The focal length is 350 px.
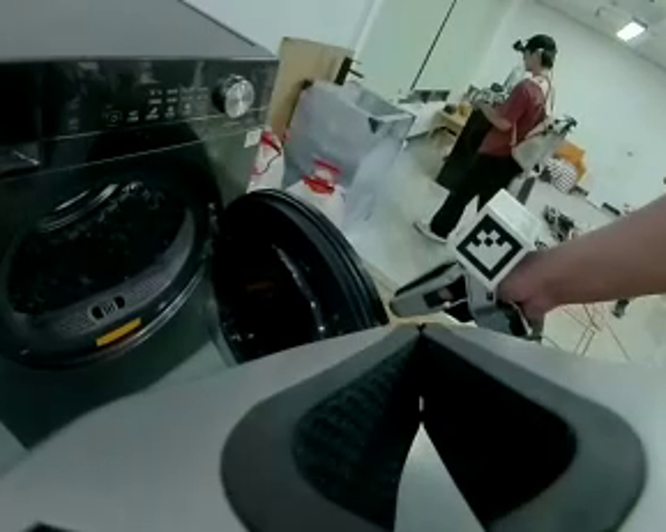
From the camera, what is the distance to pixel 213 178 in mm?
627

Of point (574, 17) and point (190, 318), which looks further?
point (574, 17)

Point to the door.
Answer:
[286, 275]

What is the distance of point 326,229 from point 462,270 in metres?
0.203

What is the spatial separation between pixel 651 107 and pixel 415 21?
12.926 ft

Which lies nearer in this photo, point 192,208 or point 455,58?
point 192,208

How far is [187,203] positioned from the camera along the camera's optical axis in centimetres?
65.1

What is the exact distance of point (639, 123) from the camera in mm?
3462

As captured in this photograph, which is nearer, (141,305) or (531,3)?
(141,305)

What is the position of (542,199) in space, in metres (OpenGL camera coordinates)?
(2.683, 0.758, -3.908)

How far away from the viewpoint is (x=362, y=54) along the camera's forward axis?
2189 mm

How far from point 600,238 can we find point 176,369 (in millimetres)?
1053

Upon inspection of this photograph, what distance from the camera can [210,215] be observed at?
700 mm

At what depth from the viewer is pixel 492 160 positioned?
7.014 ft

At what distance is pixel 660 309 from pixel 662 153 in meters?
2.729

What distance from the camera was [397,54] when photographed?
259.3 centimetres

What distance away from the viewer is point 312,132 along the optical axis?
177.9cm

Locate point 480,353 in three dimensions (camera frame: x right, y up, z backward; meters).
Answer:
(0.038, -0.025, -0.090)

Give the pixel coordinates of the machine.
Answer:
[31, 178]
